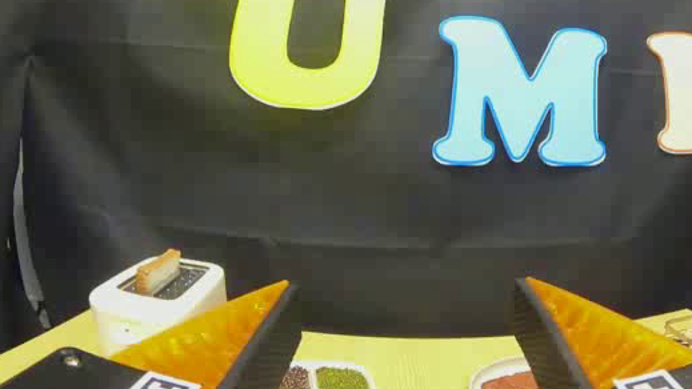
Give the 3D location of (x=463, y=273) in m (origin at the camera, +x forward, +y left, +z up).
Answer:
(0.717, -0.193, -0.160)

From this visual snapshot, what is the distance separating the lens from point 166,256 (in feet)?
1.747

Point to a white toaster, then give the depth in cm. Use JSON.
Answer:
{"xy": [163, 307], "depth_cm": 43.2}

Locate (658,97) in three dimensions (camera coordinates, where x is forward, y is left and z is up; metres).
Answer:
(0.644, -0.576, 0.183)

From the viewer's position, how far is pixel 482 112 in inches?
26.53

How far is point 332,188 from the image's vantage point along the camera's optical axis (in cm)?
71.2

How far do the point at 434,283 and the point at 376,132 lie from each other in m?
0.307

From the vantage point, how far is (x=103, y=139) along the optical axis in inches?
28.52

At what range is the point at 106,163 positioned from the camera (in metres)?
0.731

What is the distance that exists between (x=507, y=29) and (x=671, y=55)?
1.147 feet

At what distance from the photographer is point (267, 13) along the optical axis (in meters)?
0.676

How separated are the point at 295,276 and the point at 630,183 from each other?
0.622 metres

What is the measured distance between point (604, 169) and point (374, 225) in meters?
0.419

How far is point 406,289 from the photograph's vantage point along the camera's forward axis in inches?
28.67

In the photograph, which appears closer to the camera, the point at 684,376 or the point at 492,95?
the point at 684,376

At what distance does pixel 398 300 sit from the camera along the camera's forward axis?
732mm

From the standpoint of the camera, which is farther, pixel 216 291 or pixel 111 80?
pixel 111 80

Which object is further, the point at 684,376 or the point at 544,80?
the point at 544,80
